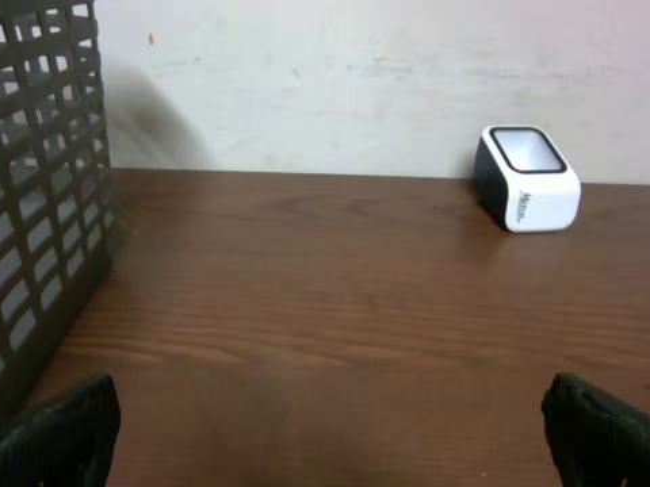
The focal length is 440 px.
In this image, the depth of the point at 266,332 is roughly 348 millimeters.
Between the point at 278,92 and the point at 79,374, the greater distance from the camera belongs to the point at 278,92.
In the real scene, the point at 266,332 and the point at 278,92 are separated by 329 millimeters, point to point.
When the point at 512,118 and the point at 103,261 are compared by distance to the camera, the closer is the point at 103,261.
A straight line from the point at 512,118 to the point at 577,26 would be 122 millimeters long.
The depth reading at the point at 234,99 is 555 millimeters.
